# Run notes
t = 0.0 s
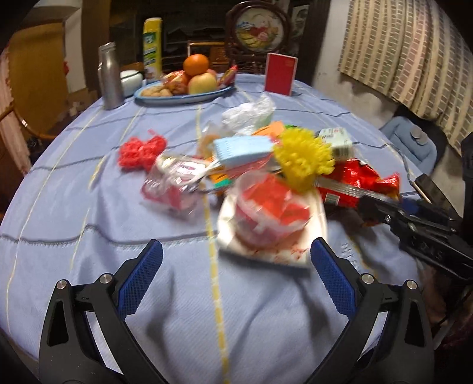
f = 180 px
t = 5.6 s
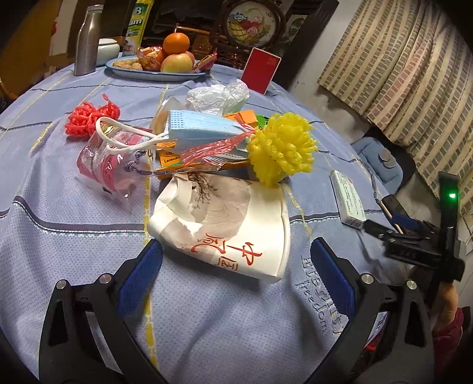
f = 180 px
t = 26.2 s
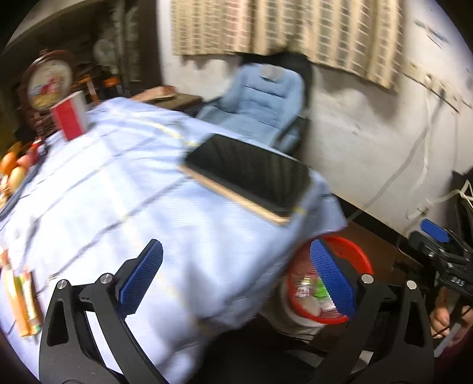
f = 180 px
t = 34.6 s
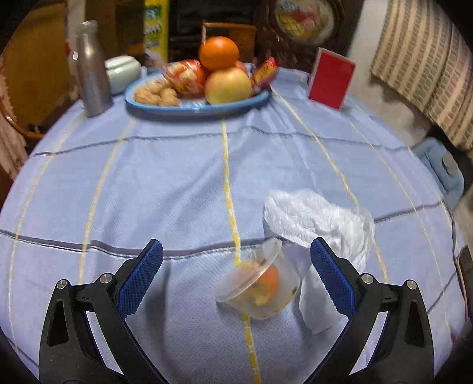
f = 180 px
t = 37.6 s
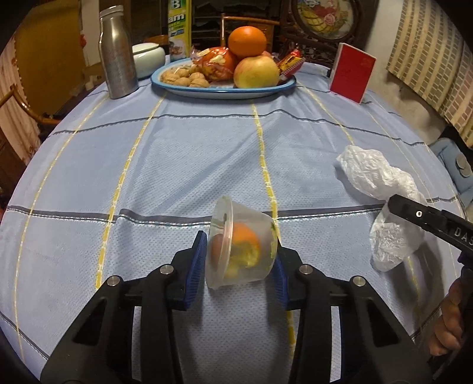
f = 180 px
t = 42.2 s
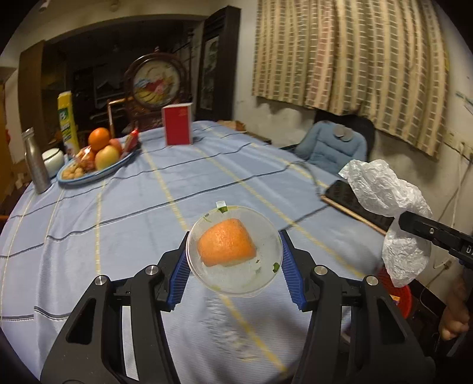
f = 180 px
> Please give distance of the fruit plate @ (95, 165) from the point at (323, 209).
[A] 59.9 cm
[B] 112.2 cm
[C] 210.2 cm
[A]
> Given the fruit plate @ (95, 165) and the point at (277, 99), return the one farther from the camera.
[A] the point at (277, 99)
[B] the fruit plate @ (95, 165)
[A]
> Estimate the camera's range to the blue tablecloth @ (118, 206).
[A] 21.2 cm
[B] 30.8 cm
[B]
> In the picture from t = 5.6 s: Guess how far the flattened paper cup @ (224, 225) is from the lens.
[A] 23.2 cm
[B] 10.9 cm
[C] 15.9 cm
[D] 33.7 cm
[B]
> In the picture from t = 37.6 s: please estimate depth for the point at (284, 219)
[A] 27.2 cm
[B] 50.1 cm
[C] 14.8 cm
[C]
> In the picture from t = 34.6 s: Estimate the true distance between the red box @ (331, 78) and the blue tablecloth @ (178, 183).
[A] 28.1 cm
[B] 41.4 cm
[B]
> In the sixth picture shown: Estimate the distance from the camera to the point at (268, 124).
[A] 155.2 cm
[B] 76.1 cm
[A]
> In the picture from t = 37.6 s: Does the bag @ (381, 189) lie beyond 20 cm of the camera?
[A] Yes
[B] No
[B]
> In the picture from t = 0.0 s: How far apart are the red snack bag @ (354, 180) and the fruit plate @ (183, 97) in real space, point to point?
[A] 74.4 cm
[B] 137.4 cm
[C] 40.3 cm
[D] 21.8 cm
[C]
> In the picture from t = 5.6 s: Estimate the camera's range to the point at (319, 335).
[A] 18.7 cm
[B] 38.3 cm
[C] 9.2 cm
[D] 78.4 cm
[C]
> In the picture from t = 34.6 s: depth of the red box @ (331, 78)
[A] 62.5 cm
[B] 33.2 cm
[B]
